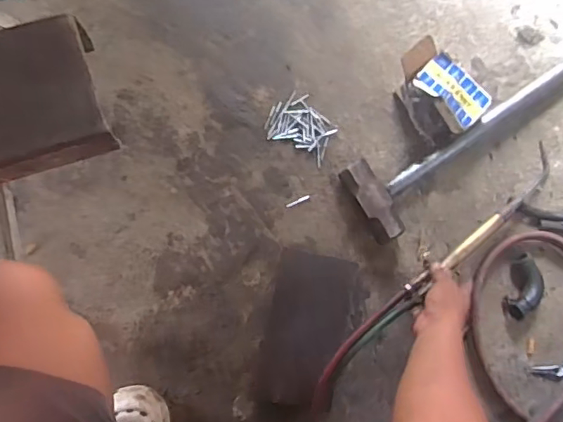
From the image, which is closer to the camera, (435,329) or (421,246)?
(435,329)

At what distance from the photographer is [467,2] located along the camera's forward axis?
97.5 centimetres

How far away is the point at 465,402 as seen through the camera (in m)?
0.55

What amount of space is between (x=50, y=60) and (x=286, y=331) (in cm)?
57.2

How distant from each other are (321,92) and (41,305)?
603 millimetres

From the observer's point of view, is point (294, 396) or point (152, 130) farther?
point (152, 130)

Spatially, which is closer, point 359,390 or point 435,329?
point 435,329

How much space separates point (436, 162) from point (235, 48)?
15.86 inches

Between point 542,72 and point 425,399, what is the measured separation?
0.68 meters

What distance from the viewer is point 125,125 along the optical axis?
3.034ft

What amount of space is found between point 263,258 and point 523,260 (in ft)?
1.54

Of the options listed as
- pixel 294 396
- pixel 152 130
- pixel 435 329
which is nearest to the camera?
pixel 435 329

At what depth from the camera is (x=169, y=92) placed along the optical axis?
93.8 cm

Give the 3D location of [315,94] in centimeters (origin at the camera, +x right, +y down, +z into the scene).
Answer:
(6.3, -20.1, 95.7)

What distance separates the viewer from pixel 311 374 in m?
0.84

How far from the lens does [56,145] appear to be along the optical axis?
414mm

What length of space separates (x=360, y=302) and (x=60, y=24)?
2.132 ft

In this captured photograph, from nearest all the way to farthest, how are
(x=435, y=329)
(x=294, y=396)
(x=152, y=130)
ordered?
(x=435, y=329) < (x=294, y=396) < (x=152, y=130)

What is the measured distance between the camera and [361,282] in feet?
3.05

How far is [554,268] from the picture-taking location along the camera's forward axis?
94.1 centimetres

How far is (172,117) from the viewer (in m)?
0.93

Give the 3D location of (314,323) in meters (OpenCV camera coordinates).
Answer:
(0.056, 0.189, 0.842)

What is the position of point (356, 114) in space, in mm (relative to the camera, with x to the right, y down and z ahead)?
(137, -165, 951)
